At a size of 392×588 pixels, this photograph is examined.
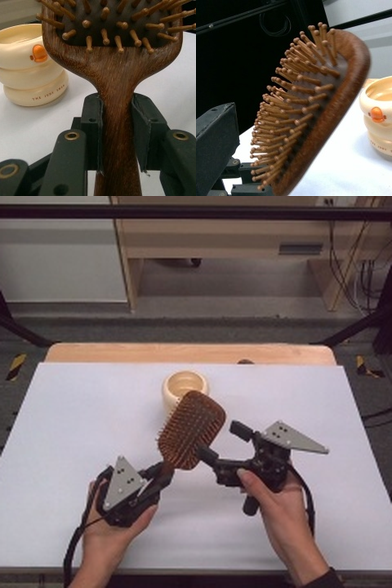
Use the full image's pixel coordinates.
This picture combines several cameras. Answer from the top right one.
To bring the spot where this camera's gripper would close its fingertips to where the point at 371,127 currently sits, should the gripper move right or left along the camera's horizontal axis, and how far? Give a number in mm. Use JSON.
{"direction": "right", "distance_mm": 105}

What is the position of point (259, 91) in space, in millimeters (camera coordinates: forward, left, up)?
(1458, 279, 50)

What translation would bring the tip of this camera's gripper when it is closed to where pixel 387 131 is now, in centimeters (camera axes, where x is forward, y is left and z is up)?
(13.0, -11.7, -3.8)

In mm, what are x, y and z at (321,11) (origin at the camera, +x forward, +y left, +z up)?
(1346, -212, 667)

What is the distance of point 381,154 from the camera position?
10.94 inches

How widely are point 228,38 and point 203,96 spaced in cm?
43.3

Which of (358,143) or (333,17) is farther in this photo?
(333,17)

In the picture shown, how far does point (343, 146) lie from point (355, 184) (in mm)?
84

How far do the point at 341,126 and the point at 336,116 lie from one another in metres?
0.30

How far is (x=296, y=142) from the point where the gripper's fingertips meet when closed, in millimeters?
26

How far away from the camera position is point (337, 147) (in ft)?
1.09

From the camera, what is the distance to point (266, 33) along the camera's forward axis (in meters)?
1.42

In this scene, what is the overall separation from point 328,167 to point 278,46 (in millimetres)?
1329

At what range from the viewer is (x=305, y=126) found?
0.12 metres

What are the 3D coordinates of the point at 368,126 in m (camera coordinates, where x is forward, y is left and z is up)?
(0.273, -0.118, -0.046)

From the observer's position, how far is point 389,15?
976 millimetres

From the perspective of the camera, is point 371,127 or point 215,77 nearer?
point 371,127

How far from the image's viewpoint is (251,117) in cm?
144.5

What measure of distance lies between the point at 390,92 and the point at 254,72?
124.7cm

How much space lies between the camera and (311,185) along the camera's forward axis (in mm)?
279

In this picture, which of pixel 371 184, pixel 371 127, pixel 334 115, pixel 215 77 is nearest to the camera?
pixel 334 115

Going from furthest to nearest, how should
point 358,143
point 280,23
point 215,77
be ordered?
1. point 280,23
2. point 215,77
3. point 358,143

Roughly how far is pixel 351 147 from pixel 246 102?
47.05 inches

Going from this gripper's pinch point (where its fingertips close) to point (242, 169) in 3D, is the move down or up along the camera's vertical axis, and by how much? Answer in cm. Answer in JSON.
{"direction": "down", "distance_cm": 6.7}

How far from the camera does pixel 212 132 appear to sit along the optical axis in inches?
2.86

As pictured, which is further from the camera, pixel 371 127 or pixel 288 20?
pixel 288 20

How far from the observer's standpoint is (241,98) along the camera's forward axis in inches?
54.62
